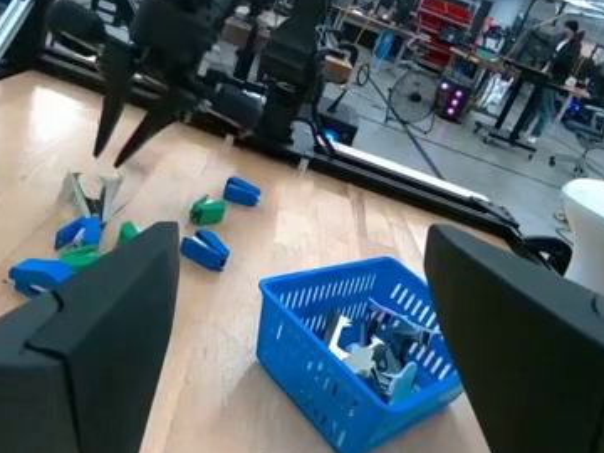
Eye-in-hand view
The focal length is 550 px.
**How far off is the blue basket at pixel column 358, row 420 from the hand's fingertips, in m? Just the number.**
0.229

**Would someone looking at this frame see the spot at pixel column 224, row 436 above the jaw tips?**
no

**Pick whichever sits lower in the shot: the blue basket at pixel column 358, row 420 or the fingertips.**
the blue basket at pixel column 358, row 420

